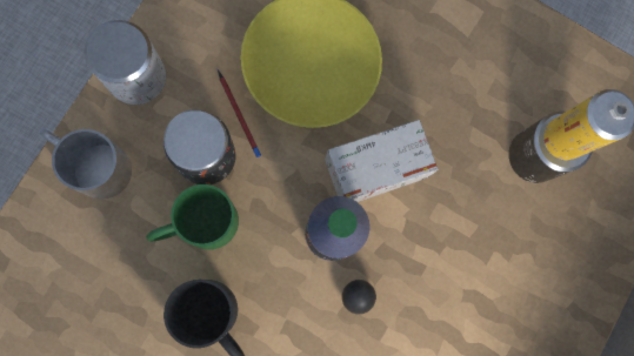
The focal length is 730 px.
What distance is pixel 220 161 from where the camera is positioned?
841 millimetres

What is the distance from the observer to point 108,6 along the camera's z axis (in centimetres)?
172.5

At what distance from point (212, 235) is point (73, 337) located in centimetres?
20.2

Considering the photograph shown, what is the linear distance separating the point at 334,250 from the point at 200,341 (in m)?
0.206

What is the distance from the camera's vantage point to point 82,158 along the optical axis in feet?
3.046

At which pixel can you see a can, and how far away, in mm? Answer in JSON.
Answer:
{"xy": [589, 126], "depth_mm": 722}

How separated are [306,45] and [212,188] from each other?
0.795ft

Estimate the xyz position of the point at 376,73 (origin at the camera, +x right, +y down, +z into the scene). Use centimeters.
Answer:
(7.7, -13.4, 93.3)

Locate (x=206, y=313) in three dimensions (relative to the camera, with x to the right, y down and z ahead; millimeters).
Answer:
(-135, 166, 908)

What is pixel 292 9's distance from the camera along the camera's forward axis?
95.2 cm

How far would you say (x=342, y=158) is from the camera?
0.873m

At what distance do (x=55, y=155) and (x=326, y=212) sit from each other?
315 mm

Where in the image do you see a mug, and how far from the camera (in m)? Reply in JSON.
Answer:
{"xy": [89, 162], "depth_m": 0.928}

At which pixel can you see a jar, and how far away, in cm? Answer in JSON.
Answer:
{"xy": [199, 147], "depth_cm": 82.6}

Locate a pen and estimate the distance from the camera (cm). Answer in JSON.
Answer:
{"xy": [239, 115], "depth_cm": 94.2}

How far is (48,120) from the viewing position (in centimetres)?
168.2

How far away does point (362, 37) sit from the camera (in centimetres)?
95.0

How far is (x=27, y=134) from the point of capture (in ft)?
5.497
